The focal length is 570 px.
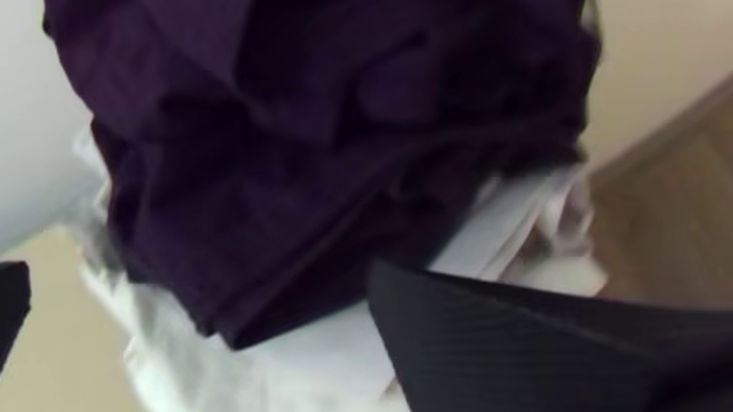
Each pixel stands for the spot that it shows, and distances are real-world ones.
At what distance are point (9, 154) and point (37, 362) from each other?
239 mm

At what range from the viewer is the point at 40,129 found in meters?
0.535

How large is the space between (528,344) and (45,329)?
59.8 centimetres

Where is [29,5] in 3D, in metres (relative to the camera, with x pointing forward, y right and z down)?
(0.421, -0.294, -0.177)

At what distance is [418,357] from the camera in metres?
0.098

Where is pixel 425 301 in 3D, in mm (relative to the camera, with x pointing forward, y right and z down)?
(94, 10, 16)

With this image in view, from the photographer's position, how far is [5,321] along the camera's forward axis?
84mm

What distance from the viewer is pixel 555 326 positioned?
64 mm

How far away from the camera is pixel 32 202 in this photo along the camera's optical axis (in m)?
0.616

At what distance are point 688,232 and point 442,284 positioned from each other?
123.3 centimetres

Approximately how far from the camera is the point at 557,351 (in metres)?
0.063

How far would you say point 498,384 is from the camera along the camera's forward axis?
74 millimetres

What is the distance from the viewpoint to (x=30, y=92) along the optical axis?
495 mm

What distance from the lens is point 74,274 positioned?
0.551 m

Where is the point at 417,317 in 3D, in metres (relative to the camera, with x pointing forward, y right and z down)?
(0.097, 0.009, 0.019)
